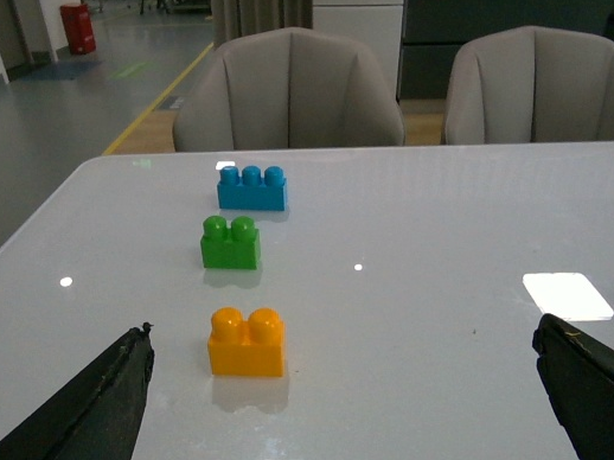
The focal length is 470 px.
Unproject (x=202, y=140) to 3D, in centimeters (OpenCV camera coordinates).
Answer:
(-22.1, -18.8, 98.6)

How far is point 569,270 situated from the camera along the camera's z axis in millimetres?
553

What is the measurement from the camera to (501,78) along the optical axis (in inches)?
40.35

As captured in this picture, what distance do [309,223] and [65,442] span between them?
1.929 feet

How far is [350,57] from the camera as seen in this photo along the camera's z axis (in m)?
0.980

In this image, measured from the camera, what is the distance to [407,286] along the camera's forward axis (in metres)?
0.533

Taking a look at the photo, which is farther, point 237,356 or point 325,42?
point 325,42

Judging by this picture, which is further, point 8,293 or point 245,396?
point 8,293

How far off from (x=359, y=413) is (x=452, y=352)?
0.113 metres

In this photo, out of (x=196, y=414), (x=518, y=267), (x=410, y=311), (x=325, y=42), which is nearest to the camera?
(x=196, y=414)

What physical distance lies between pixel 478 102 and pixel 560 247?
20.94 inches

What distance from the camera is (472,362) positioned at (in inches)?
17.18

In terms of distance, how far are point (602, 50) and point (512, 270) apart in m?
0.725

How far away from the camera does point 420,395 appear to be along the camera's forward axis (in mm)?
406

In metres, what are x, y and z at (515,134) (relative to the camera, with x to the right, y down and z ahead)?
(0.463, -0.213, 1.065)

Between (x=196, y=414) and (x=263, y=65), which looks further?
(x=263, y=65)

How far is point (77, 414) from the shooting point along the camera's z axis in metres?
0.072

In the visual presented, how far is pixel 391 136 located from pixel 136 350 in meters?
0.931

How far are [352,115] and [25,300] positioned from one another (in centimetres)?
71.9

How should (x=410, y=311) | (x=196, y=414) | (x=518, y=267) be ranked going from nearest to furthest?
(x=196, y=414) < (x=410, y=311) < (x=518, y=267)

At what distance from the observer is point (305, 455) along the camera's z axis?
14.11 inches

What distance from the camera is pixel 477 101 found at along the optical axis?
102.9 centimetres

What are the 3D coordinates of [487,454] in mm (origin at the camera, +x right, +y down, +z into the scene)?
(135, 168, 359)
